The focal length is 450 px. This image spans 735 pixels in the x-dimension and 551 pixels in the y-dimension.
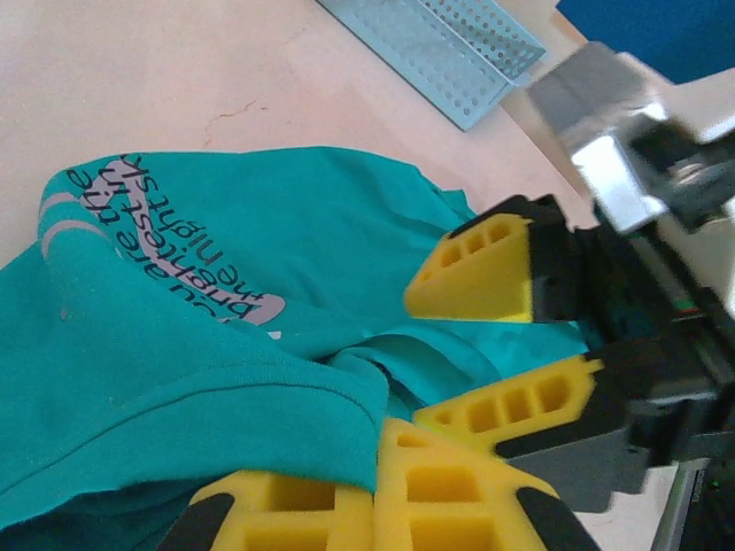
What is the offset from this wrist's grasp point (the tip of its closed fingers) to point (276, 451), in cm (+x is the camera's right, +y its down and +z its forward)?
(-1.7, -0.6, -2.0)

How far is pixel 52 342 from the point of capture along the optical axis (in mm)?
199

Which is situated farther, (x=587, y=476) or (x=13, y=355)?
(x=13, y=355)

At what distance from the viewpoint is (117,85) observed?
1.090 ft

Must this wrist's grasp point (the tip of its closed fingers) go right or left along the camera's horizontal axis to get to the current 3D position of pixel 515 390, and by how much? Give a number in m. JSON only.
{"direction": "right", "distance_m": 0.044}

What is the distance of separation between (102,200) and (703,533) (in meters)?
0.506

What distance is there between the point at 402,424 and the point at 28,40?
38.6cm

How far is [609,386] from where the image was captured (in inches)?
4.86

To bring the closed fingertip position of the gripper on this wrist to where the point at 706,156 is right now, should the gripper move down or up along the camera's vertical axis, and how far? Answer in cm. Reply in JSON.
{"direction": "up", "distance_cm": 6.2}

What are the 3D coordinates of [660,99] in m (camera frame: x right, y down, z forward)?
(0.063, -0.038, 0.097)

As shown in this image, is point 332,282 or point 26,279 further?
point 332,282

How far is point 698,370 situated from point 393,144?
1.280ft

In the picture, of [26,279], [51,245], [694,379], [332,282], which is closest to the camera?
[694,379]

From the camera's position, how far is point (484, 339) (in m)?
0.330

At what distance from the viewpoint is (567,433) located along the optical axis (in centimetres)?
12.2

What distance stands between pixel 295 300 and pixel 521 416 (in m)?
0.168

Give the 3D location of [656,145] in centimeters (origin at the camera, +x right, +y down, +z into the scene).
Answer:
(6.6, -3.0, 10.2)

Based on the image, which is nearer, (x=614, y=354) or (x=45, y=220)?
(x=614, y=354)

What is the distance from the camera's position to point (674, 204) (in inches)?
4.39

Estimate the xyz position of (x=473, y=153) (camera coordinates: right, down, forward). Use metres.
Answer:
(0.127, -0.146, 0.543)

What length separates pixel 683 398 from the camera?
0.381ft

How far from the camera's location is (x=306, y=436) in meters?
0.075

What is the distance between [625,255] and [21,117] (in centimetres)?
34.4

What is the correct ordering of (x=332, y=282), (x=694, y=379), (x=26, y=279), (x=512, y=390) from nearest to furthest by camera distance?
(x=694, y=379) < (x=512, y=390) < (x=26, y=279) < (x=332, y=282)

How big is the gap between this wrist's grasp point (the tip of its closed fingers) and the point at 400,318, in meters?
0.206

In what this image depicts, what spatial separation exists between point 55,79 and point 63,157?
7.1cm

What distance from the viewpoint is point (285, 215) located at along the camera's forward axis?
31.7 cm
